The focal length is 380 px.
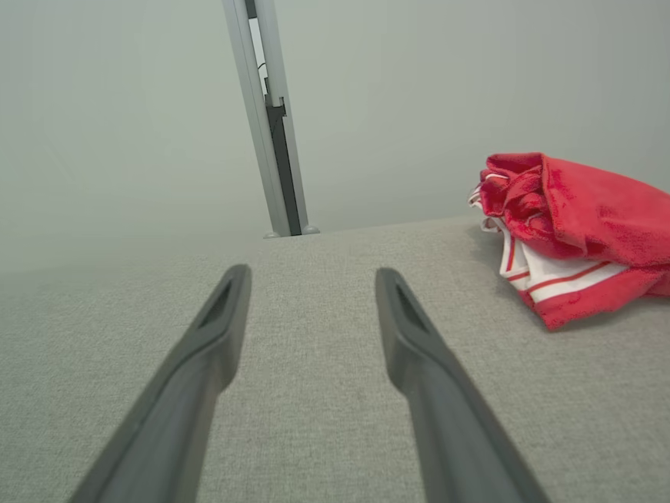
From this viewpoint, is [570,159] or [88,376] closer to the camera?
[88,376]

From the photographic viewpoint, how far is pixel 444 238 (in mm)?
414

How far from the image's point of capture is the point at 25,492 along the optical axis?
190 mm

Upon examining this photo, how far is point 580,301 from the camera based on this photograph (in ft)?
0.842

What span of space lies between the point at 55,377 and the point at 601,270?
40.3cm

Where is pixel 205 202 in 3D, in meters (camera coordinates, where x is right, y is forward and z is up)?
(-0.266, 0.757, 0.101)

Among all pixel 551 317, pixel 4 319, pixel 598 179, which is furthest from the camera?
pixel 4 319

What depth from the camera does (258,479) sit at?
0.188 m

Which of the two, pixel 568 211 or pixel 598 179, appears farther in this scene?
pixel 598 179

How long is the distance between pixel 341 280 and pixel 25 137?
2.435 ft

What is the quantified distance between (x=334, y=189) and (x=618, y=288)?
0.562 meters

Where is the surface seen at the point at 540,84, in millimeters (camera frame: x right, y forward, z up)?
(361, 674, 294)

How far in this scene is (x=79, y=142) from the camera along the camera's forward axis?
0.700 m

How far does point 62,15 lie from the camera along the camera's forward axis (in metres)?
0.606

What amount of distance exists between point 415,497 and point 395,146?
0.635m

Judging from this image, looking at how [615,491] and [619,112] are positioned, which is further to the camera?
[619,112]

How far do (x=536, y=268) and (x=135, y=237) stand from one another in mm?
773

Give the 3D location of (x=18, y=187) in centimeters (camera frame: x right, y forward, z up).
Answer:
(-65.7, 73.6, 13.3)

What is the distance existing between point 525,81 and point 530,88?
0.054ft

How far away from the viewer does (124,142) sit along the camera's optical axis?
70.2cm

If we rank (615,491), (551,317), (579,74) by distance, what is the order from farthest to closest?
(579,74)
(551,317)
(615,491)

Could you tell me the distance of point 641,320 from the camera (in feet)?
0.866

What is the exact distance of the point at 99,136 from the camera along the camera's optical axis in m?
0.695
